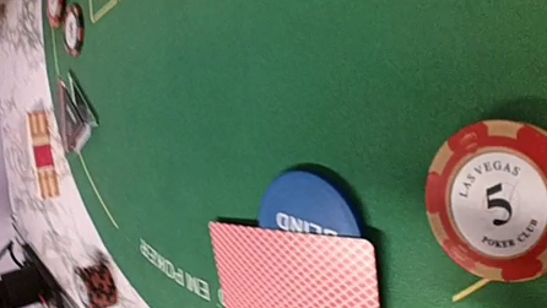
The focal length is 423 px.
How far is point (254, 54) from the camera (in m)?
0.155
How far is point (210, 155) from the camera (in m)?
0.187
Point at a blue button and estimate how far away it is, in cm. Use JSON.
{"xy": [308, 204], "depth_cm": 14.6}
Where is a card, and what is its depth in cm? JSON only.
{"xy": [304, 302], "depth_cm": 15.8}
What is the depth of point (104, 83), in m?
0.259
